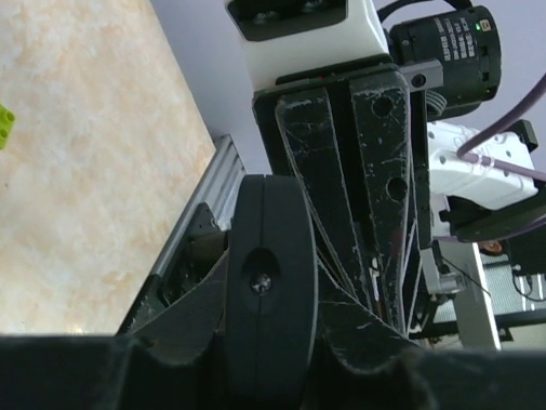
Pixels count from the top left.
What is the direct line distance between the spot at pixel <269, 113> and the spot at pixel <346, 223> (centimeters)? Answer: 5.5
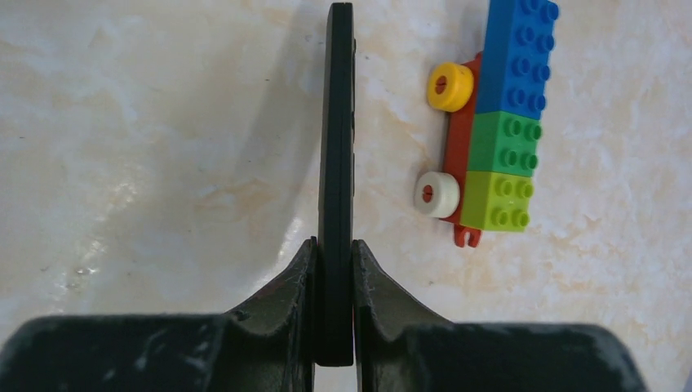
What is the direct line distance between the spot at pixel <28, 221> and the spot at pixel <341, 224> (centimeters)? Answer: 13.0
